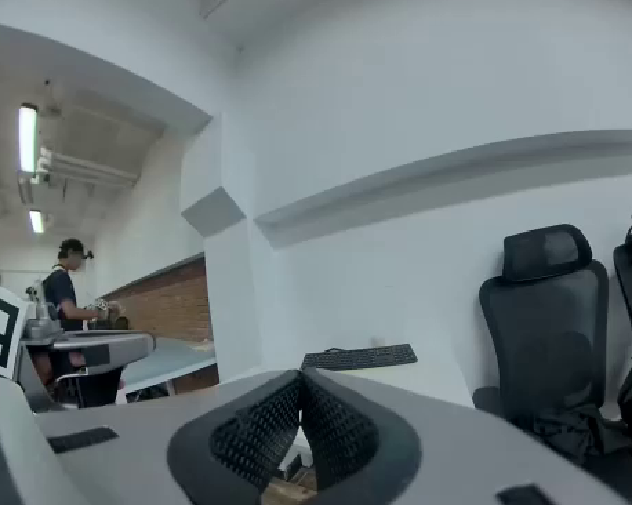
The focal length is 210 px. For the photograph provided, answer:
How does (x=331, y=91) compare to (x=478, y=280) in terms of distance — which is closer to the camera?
(x=478, y=280)

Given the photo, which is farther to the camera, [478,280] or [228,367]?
[228,367]

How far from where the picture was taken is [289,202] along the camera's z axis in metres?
0.95

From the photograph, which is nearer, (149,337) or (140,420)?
(140,420)

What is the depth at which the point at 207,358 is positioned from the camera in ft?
3.87

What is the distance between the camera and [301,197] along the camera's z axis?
923 millimetres

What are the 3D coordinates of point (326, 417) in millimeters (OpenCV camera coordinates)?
(6, 75, 79)

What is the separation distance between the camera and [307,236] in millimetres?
1071

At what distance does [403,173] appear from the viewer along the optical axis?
0.80 meters

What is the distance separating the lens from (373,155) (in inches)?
31.17

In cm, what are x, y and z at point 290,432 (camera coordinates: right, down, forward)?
(-1.2, 9.4, 8.7)

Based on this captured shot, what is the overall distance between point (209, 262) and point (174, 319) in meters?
1.05

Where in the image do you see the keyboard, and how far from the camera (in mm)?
(359, 355), 771 mm

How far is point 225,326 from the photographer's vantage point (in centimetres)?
105.9

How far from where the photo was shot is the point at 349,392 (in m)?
0.08

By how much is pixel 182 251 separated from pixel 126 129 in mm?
1978

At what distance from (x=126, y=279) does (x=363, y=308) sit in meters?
2.93

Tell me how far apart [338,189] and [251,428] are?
0.90m
